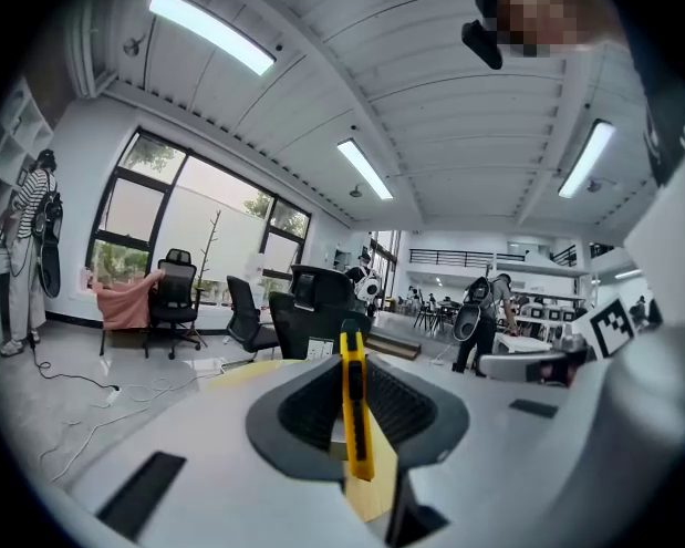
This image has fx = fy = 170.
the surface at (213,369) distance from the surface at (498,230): 4.81 metres
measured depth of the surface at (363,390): 0.09 metres
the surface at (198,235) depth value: 2.05 metres
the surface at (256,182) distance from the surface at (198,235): 1.34 metres
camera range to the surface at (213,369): 1.37 metres
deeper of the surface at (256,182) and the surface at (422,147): the surface at (256,182)
